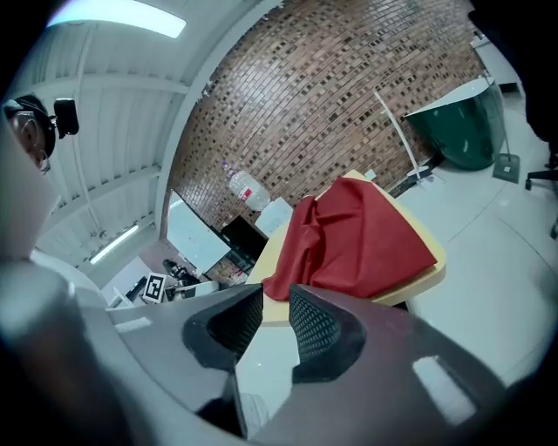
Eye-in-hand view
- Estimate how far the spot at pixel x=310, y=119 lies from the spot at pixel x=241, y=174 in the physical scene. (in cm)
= 85
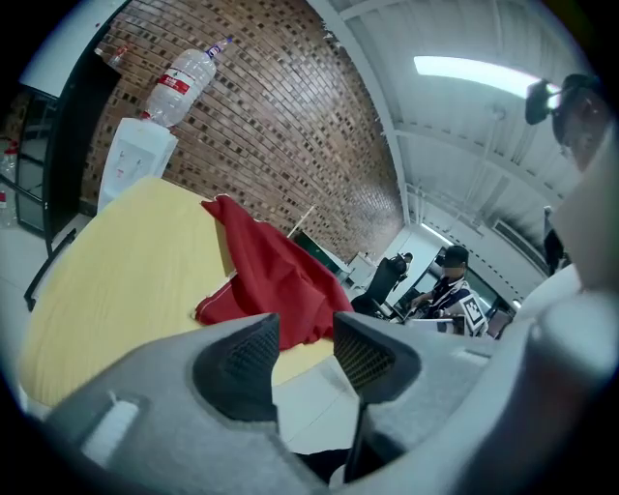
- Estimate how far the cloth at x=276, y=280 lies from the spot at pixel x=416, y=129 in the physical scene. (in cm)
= 273
